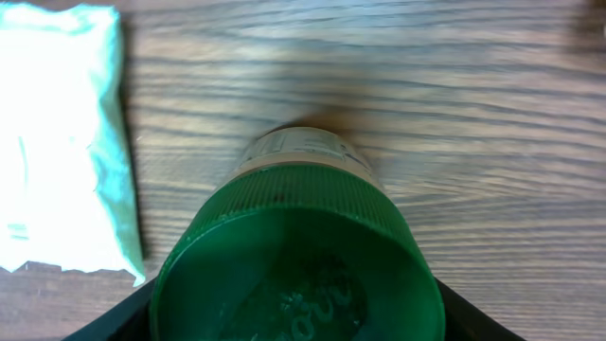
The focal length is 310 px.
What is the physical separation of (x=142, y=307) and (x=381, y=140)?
11.0 cm

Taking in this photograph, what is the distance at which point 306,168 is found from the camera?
0.073 m

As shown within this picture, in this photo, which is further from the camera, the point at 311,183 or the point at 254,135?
the point at 254,135

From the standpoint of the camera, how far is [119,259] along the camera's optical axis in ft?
0.483

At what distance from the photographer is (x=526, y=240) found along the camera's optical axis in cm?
14.6

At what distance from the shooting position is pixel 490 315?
16.0 centimetres

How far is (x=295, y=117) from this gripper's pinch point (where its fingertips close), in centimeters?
7.3

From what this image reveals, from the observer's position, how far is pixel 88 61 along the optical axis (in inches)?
4.58

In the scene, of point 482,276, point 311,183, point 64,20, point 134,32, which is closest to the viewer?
point 311,183

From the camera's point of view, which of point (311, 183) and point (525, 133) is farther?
point (525, 133)

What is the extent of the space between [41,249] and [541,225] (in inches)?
9.54

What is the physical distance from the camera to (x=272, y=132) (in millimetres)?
141

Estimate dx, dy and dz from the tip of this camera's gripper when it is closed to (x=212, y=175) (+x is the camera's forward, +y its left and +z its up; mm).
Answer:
(55, 43, 32)

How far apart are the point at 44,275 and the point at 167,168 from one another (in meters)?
0.107

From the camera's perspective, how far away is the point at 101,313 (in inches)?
7.17

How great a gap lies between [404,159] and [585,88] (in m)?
0.077

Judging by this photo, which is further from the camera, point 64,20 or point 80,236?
point 80,236

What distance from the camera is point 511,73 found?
0.126 meters

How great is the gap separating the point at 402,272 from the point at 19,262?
201 millimetres

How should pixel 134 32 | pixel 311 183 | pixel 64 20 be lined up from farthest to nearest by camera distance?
1. pixel 134 32
2. pixel 64 20
3. pixel 311 183

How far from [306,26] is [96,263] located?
0.502 ft

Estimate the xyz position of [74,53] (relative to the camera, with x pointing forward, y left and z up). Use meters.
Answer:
(0.114, 0.085, 0.043)

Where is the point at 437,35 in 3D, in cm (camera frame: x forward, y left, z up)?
(12.4, -5.6, 5.4)

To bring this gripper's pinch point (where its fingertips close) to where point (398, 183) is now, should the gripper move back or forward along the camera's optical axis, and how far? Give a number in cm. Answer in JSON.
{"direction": "forward", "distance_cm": 4.9}

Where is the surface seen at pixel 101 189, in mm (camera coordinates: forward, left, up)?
(132, 86, -9)

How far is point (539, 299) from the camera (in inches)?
6.10

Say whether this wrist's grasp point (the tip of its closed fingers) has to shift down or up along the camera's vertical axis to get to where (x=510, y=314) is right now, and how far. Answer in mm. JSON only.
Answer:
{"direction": "down", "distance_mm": 42}
